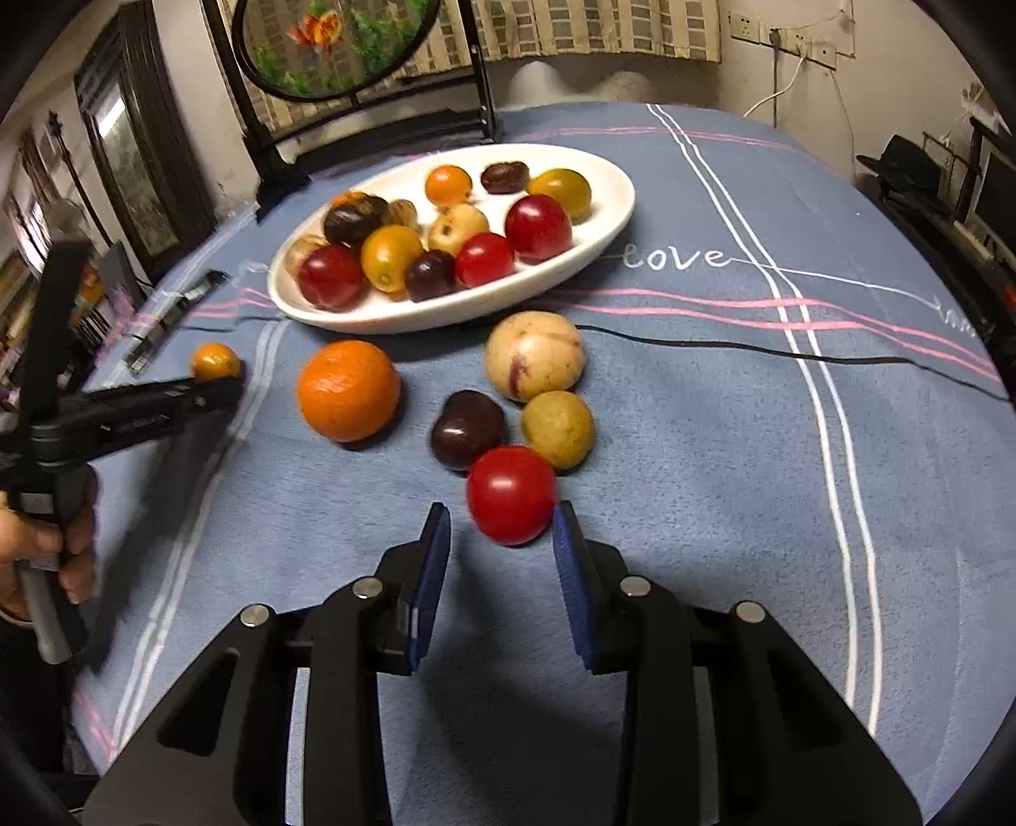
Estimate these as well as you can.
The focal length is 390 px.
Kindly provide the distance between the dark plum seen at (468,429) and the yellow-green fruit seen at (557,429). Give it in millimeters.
31 mm

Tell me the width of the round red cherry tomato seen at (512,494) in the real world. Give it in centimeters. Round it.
3 cm

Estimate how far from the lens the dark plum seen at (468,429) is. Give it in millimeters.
136 mm

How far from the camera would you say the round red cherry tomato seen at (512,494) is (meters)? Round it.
0.11 m

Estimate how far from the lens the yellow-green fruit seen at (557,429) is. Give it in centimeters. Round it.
13 cm

